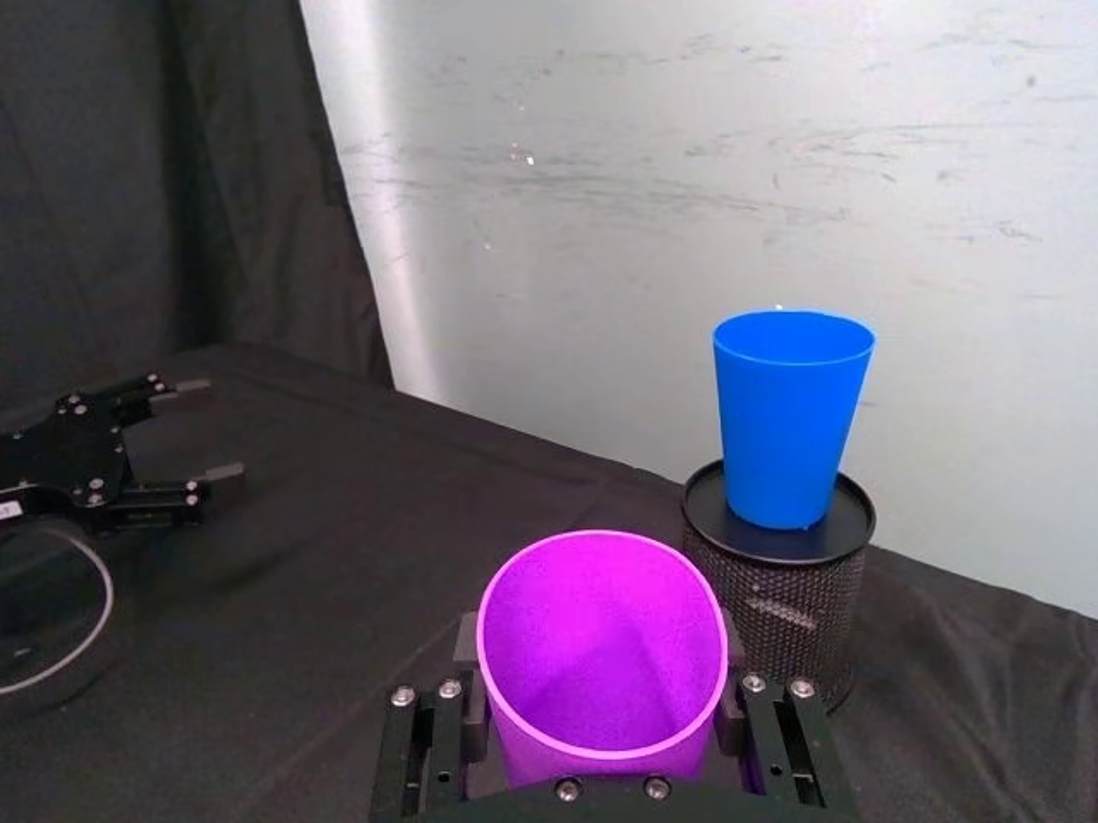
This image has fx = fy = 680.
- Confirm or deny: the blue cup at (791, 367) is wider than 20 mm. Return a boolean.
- True
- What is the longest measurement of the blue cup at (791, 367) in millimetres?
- close to 95 mm
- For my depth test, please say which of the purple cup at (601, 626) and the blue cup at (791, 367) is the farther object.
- The blue cup, it's more distant.
